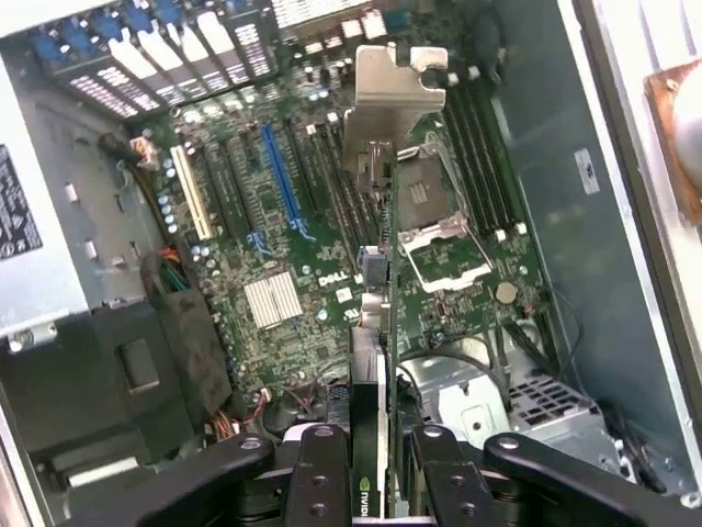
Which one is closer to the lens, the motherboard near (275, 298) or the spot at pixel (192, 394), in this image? spot at pixel (192, 394)
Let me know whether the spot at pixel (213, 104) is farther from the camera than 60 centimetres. no
